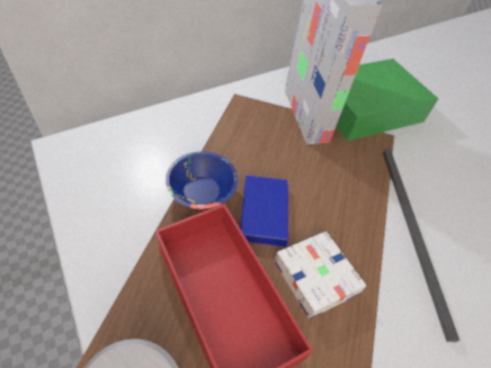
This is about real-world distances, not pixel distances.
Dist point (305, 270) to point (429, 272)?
0.14 m
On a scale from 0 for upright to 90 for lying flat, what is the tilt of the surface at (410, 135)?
90°
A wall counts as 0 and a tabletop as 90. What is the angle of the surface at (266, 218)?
90°
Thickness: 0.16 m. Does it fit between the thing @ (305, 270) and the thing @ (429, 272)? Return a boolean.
False
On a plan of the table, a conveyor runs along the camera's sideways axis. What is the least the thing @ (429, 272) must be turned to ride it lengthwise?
90°
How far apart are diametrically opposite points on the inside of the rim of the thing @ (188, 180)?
0.08 m
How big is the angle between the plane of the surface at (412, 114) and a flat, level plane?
90°
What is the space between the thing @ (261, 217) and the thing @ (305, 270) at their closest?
0.01 m
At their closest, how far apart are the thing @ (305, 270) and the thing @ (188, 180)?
0.08 m
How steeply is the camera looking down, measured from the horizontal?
52°
